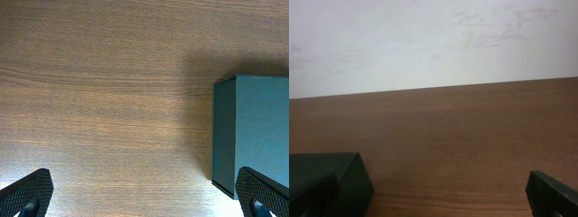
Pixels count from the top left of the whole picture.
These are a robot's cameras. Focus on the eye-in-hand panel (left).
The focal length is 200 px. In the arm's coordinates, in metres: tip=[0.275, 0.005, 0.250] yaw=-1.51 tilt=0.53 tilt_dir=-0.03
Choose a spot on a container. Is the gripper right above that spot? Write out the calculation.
Container: at (284, 132)
Where the gripper would land: (137, 137)
Gap right in the picture ≈ 0.217 m
Gap up in the picture ≈ 0.013 m
Picture right, in the arm's axes = (cos(yaw), sin(yaw)) = (cos(-1.51), sin(-1.51)) = (0.061, -0.998)
Picture up, in the arm's axes = (-sin(yaw), cos(yaw)) = (0.998, 0.061)
Move = gap right × picture right + gap up × picture up = 0.217 × (0.061, -0.998) + 0.013 × (0.998, 0.061) = (0.026, -0.216) m
Target = tip + move = (0.275, 0.005) + (0.026, -0.216) = (0.301, -0.211) m
Distance to move = √(0.026² + (-0.216)²) = 0.218 m
Lined up (within 0.02 m)? 0.218 ≥ 0.02, so no
